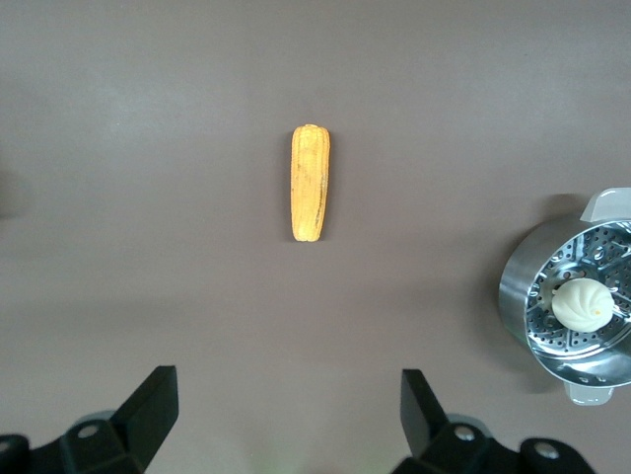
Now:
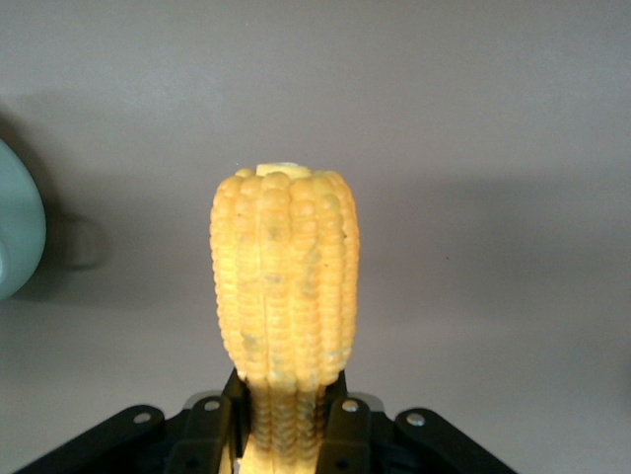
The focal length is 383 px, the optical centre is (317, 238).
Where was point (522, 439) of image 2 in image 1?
[381, 375]
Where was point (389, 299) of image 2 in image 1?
[254, 246]
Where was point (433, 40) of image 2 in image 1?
[271, 26]
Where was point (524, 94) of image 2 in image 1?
[347, 70]
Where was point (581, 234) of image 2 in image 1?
[406, 186]
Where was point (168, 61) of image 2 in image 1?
[54, 38]
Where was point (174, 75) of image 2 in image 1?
[60, 50]
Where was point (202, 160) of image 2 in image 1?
[87, 123]
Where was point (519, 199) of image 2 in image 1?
[353, 157]
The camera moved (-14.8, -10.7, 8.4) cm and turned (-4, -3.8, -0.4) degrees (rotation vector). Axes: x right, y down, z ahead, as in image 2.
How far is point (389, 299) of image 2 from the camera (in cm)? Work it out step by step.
Same point in image 1: (254, 246)
Lens distortion: small
Corrected for the turn = (254, 246) rotated by (4, 3.8, 0.4) degrees = (280, 219)
Shift in x = 280 − 389 = -109 px
Pixels from centre = 280 − 317 = -37 px
Depth = (focal length × move right − pixels from centre × move ahead) / shift = (383 × (-14.8) − (-37) × 8.4) / (-109) = (-5668.4 − (-310.8)) / (-109) = -5357.6 / (-109) = 49.2 cm
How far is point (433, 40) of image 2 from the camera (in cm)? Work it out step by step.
Same point in image 1: (271, 26)
Lens distortion: small
Corrected for the turn = (271, 26) rotated by (4, 3.8, 0.4) degrees = (297, -9)
Shift in x = 297 − 433 = -136 px
Pixels from centre = 297 − 317 = -20 px
Depth = (focal length × move right − pixels from centre × move ahead) / shift = (383 × (-14.8) − (-20) × 8.4) / (-136) = (-5668.4 − (-168)) / (-136) = -5500.4 / (-136) = 40.4 cm
